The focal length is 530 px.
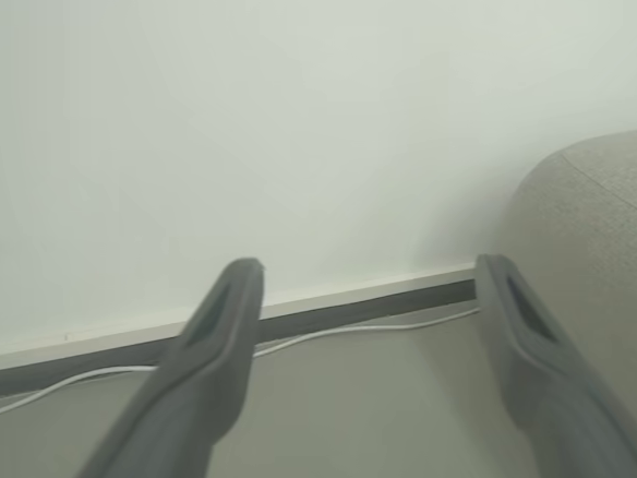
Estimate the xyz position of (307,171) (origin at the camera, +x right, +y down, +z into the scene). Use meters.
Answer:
(-0.012, -0.083, 0.661)

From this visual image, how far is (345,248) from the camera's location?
75.1 cm

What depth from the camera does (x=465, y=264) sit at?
84.0 cm

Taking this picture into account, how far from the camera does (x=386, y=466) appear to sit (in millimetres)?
623

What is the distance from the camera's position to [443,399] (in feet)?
2.315

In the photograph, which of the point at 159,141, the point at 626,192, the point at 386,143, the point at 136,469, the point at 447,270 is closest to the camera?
the point at 136,469

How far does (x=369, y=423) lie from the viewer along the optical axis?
2.209ft

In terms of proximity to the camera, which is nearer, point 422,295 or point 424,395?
point 424,395

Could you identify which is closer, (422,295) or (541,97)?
(541,97)

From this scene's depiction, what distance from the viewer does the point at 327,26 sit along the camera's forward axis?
565 mm

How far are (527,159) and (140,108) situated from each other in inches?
20.44

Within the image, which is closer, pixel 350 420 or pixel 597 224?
pixel 597 224

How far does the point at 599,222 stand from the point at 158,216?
0.481 metres

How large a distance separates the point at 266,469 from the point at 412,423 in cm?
18.9

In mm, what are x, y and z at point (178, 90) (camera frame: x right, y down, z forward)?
(-142, -154, 564)

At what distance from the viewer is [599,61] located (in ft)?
2.233

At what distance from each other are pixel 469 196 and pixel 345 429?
0.365m

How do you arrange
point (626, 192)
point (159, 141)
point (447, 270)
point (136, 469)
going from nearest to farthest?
point (136, 469), point (626, 192), point (159, 141), point (447, 270)

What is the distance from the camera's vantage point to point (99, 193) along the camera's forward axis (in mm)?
606

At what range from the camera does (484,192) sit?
762 millimetres

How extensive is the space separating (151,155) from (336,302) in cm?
33.8

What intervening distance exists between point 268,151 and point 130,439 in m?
0.576

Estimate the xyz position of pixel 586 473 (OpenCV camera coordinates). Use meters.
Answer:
(0.033, 0.029, 0.062)
